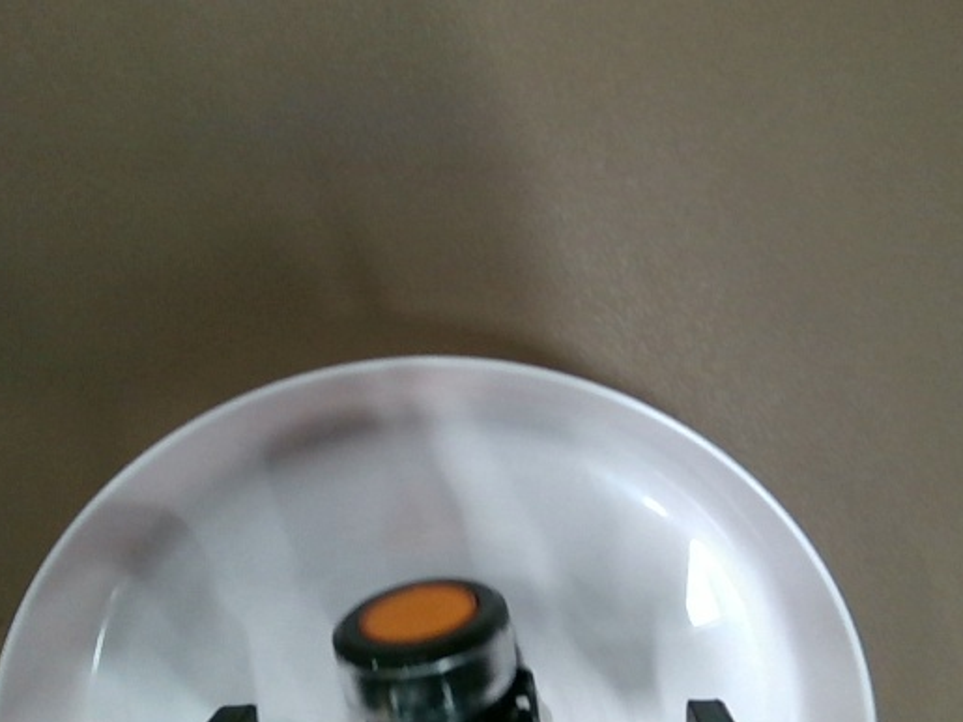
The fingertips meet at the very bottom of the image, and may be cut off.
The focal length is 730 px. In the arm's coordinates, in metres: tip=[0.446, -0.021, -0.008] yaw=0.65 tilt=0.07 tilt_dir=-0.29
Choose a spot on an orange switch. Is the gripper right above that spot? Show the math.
Orange switch: at (434, 702)
Spot straight below the gripper: (472, 715)
Offset right in the picture ~ -0.006 m
Offset up in the picture ~ 0.021 m
Picture right, in the arm's axes = (cos(yaw), sin(yaw)) = (cos(0.65), sin(0.65)) = (0.796, 0.605)
Picture up, in the arm's axes = (-sin(yaw), cos(yaw)) = (-0.605, 0.796)
Move = offset right * picture right + offset up * picture up = -0.006 * (0.796, 0.605) + 0.021 * (-0.605, 0.796) = (-0.017, 0.013) m
Goal = tip + move = (0.446, -0.021) + (-0.017, 0.013) = (0.429, -0.008) m
Distance to move = sqrt((-0.017)**2 + 0.013**2) = 0.021 m
Lined up (within 0.02 m)? 0.021 >= 0.02, so no
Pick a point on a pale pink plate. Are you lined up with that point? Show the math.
Pale pink plate: at (705, 504)
Spot straight below the gripper: (472, 715)
Offset right in the picture ~ 0.050 m
Offset up in the picture ~ 0.050 m
Picture right, in the arm's axes = (cos(yaw), sin(yaw)) = (cos(0.65), sin(0.65)) = (0.796, 0.605)
Picture up, in the arm's axes = (-sin(yaw), cos(yaw)) = (-0.605, 0.796)
Move = offset right * picture right + offset up * picture up = 0.050 * (0.796, 0.605) + 0.050 * (-0.605, 0.796) = (0.010, 0.070) m
Goal = tip + move = (0.446, -0.021) + (0.010, 0.070) = (0.456, 0.049) m
Distance to move = sqrt(0.010**2 + 0.070**2) = 0.071 m
Lined up (within 0.02 m)? 0.071 >= 0.02, so no
